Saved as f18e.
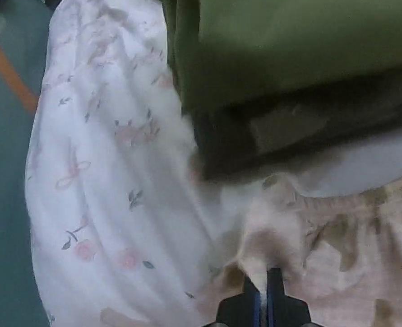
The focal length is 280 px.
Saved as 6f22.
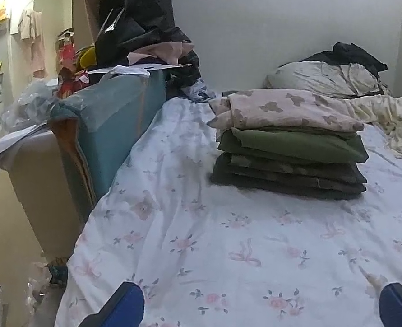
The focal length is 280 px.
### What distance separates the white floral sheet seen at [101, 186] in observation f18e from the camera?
Looks like 22.9 cm.

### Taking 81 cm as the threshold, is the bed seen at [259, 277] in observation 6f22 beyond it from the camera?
no

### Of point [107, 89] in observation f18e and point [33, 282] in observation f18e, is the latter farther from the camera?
no

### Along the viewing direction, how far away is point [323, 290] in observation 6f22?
Roughly 32.4 cm from the viewpoint.

